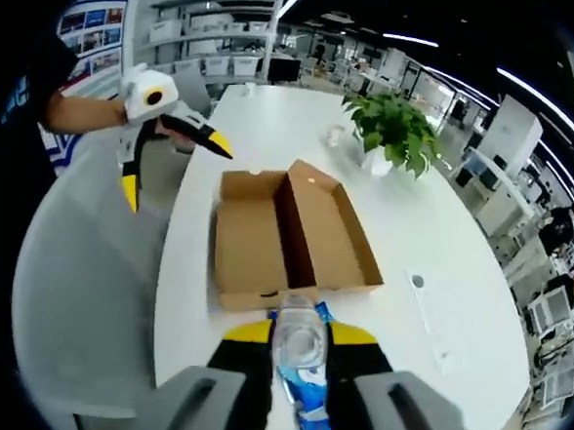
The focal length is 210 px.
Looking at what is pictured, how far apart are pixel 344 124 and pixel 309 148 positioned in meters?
0.434

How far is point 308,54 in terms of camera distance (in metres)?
4.902

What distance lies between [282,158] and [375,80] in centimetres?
592.0

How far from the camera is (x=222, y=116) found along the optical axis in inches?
34.77

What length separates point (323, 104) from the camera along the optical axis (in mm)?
1248

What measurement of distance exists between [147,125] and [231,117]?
74.4 centimetres

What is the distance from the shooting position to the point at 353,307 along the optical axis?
1.216ft

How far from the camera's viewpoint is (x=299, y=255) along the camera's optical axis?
382 millimetres

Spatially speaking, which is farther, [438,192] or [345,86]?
[345,86]

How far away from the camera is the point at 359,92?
510.8 cm

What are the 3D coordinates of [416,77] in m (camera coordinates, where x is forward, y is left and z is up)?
(3.984, -3.536, 4.009)

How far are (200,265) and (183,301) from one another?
0.085 meters

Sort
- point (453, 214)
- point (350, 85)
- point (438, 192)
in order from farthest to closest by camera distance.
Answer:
1. point (350, 85)
2. point (438, 192)
3. point (453, 214)

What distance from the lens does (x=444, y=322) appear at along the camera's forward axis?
0.352 metres

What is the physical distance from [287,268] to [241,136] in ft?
1.882

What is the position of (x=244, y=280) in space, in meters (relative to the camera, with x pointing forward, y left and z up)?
(0.378, 0.083, -0.126)

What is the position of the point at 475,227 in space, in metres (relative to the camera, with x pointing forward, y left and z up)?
(0.652, -0.871, -0.044)

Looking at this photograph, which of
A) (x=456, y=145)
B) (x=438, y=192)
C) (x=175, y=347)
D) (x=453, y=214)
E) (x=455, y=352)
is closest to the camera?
(x=175, y=347)

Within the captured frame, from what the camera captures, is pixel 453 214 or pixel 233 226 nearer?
pixel 233 226

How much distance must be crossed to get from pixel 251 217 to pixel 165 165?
1.803 meters

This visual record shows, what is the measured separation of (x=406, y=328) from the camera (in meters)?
0.344

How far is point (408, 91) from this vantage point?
14.379 feet

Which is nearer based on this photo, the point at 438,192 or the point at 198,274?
the point at 198,274
